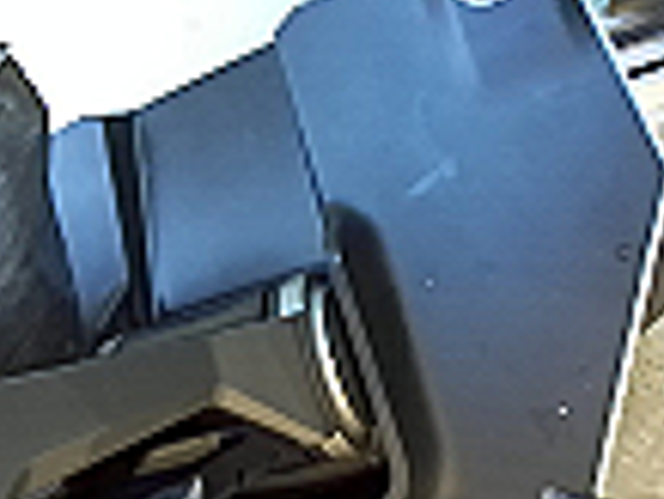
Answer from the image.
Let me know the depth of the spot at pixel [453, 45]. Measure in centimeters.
~43.1 centimeters
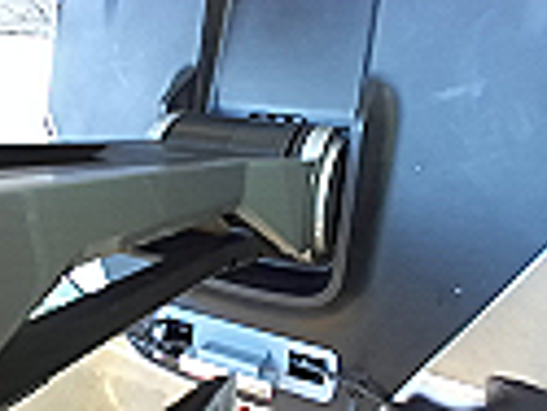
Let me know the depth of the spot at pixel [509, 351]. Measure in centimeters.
~57.7 centimeters
